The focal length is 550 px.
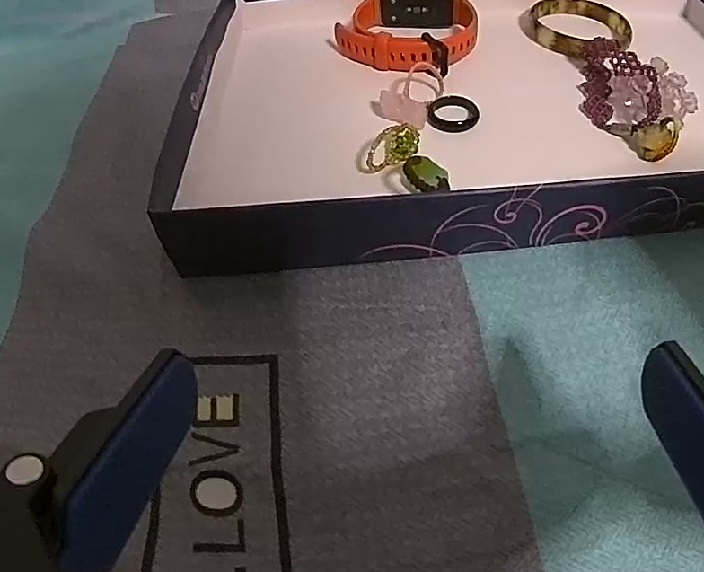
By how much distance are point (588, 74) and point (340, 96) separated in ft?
0.41

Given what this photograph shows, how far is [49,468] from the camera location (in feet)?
0.24

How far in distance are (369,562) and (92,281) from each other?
0.14m

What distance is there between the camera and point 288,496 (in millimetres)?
144

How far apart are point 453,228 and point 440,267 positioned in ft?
0.05

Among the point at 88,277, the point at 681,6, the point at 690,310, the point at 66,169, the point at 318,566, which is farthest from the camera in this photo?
the point at 681,6

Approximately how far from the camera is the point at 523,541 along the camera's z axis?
0.13m

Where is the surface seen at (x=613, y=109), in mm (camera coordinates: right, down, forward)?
(121, -80, 226)

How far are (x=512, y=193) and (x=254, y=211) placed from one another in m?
0.08

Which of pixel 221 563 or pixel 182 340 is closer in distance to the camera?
pixel 221 563

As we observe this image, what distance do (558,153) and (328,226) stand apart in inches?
4.25

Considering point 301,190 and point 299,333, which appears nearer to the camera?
point 299,333

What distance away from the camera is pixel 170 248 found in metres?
0.18

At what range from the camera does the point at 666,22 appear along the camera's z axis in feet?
0.92

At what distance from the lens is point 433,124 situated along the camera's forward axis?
228 mm

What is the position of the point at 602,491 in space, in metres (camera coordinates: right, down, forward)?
(0.067, 0.060, 0.135)

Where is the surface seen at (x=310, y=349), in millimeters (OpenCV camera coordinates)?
(-13, 20, 172)

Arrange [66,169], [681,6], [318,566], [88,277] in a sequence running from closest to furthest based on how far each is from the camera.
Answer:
[318,566] < [88,277] < [66,169] < [681,6]

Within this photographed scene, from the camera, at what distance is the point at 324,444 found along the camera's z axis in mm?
153

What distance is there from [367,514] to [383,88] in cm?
19.0

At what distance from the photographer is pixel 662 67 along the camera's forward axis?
0.22m

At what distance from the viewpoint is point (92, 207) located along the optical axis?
0.22 m

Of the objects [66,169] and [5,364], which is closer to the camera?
[5,364]
